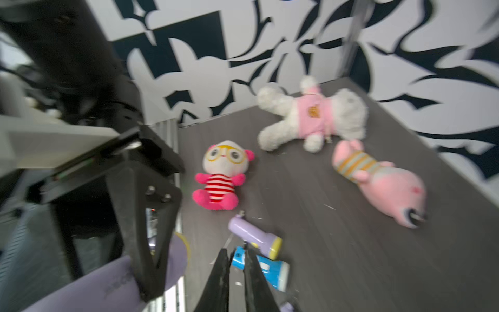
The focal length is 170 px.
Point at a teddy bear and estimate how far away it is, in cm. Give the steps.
Location: (317, 116)
Opposite edges: (311, 76), (313, 152)
Size in the image = √((313 - 311)² + (152 - 76)²) = 76 px
Actual size ≈ 21.4 cm
Depth = focal length · actual size / size in the image = 170 · 21.4 / 76 = 47.9 cm
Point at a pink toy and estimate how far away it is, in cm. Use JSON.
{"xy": [392, 187], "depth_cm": 34.8}
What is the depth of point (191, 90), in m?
0.656
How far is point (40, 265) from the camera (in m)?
0.108
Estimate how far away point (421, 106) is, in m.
0.500
